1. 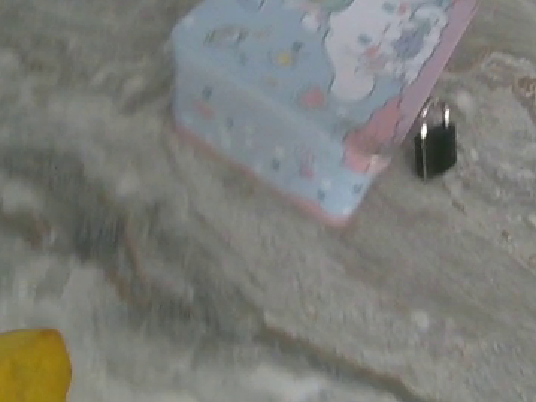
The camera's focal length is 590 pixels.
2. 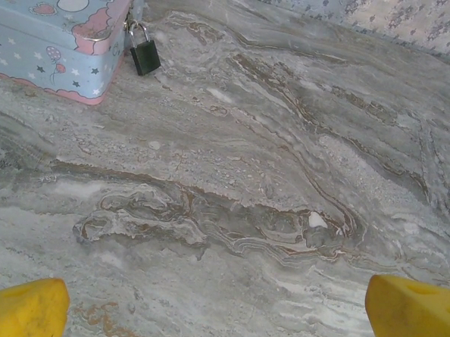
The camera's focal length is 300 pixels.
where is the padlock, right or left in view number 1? Right
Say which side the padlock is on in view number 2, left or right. Left
